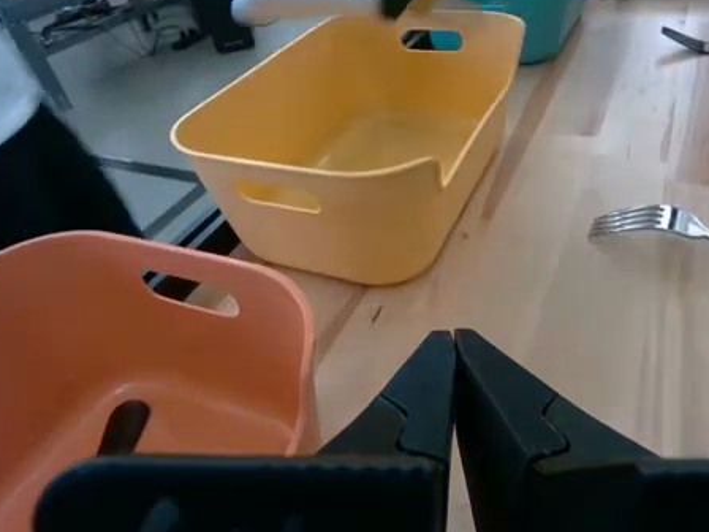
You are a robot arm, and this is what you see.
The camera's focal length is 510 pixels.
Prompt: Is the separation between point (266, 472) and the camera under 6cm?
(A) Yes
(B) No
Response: A

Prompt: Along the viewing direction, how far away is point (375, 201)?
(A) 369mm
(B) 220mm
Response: B

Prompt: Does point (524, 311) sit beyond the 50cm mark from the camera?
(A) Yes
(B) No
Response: B

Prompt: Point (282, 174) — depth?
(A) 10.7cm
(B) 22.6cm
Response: B

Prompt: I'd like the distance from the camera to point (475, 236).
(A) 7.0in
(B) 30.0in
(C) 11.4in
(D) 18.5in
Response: C

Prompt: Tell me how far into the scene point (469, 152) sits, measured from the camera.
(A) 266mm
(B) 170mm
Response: A

